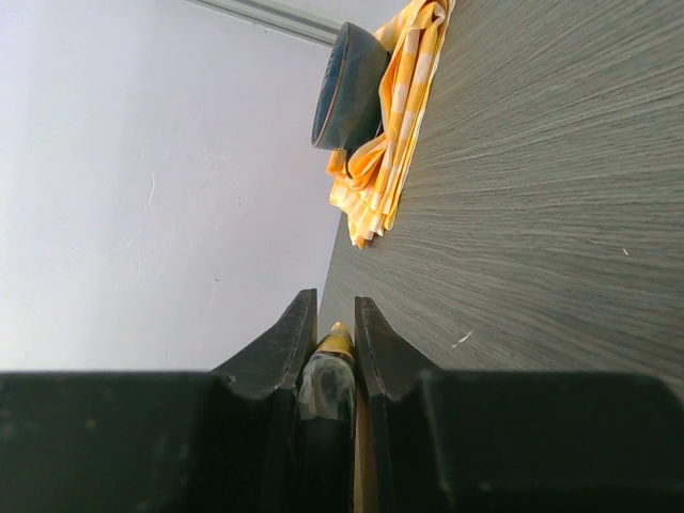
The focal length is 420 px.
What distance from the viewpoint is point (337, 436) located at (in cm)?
7.5

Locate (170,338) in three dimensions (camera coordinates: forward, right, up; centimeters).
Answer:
(68.5, -28.5, -13.5)

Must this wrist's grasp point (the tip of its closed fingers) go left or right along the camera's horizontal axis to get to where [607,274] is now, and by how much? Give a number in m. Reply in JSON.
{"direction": "right", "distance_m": 0.102}

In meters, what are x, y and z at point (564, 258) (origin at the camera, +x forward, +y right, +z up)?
(0.179, 0.095, -0.001)

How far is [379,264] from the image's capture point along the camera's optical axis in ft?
1.374

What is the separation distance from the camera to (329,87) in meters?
0.518

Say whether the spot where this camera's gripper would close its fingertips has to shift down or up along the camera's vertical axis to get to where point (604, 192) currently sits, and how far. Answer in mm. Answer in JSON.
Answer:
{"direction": "up", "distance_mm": 43}

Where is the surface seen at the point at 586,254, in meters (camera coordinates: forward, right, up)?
(0.168, 0.098, 0.000)

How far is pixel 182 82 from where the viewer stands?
25.36 inches

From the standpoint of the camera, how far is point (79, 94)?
2.028 feet

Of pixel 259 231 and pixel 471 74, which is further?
pixel 259 231

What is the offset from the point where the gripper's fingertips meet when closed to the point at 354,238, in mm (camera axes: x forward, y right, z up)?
(317, 15, 37)

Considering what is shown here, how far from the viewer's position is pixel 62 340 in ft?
2.140

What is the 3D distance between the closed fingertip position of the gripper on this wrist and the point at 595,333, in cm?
9.8

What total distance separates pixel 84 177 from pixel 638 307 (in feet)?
2.334

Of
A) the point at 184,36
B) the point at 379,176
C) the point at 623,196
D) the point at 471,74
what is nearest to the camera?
the point at 623,196

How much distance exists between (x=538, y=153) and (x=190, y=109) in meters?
0.582

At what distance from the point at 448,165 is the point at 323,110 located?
0.262 meters

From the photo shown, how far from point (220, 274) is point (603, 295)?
612 millimetres

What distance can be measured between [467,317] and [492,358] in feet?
0.114

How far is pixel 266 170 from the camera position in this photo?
68.4 centimetres

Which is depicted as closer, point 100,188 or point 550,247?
point 550,247

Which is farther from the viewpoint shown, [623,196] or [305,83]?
[305,83]

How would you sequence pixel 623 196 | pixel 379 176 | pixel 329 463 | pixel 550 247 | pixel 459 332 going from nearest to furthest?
1. pixel 329 463
2. pixel 623 196
3. pixel 550 247
4. pixel 459 332
5. pixel 379 176

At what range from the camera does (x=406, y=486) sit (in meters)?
0.050

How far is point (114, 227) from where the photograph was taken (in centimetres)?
65.0

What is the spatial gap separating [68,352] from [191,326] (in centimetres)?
19.1
